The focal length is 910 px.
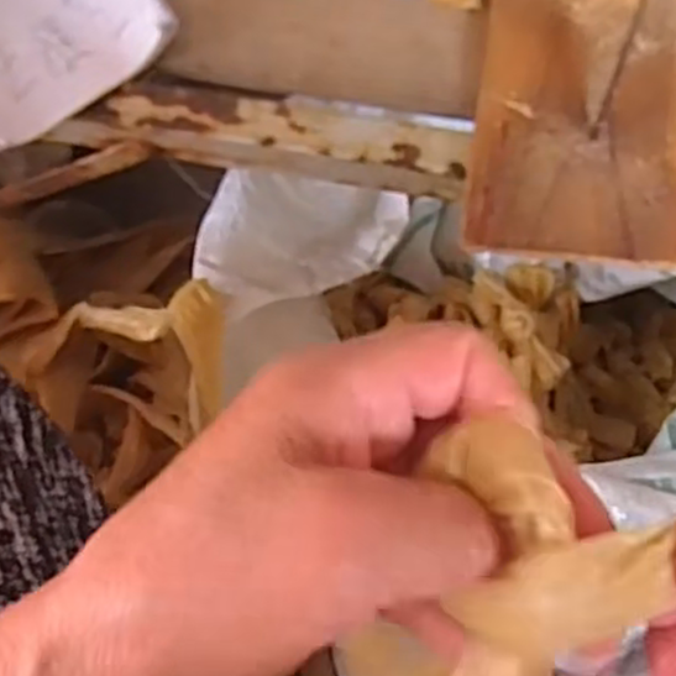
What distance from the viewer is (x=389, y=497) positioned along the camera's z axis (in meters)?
0.189

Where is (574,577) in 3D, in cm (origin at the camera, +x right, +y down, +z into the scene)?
(5.2, 5.2, 20.3)

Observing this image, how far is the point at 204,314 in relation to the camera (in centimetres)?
45.7

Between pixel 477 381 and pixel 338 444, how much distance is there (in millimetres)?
38

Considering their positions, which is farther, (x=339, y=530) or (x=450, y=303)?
(x=450, y=303)

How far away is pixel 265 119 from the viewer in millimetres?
384

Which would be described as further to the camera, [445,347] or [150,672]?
[445,347]

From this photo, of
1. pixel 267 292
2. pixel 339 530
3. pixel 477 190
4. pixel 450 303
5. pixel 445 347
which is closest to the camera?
pixel 339 530

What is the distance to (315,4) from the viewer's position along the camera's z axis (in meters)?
0.393

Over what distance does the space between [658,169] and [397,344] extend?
210 millimetres

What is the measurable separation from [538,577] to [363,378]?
0.058 metres

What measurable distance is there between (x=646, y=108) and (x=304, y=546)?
272 millimetres

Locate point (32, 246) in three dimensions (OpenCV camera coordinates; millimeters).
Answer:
(-198, -61, 601)

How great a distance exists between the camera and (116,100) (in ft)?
1.260

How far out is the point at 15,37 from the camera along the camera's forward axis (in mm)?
385

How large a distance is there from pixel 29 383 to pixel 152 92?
0.289m

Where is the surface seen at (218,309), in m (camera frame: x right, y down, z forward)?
(-0.060, -0.015, 0.463)

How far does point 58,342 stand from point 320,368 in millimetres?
434

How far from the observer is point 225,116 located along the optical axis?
1.258 ft

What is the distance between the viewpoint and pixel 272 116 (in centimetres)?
38.4

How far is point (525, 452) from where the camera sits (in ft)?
0.676

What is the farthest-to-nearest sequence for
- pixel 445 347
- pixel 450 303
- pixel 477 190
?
1. pixel 450 303
2. pixel 477 190
3. pixel 445 347
